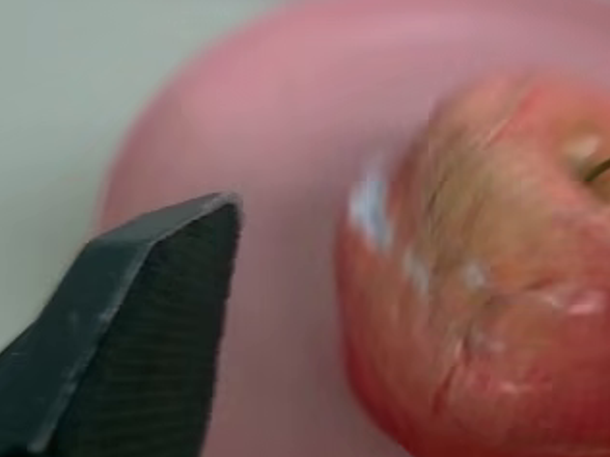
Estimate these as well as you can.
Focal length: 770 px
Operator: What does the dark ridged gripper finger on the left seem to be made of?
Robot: Black plastic or rubber
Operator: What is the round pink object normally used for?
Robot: It is normally used for holding or serving food.
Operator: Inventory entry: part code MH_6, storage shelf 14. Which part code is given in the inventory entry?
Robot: MH_6
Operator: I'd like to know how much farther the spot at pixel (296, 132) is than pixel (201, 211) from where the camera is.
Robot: by 0.146 m
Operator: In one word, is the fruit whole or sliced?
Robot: Whole
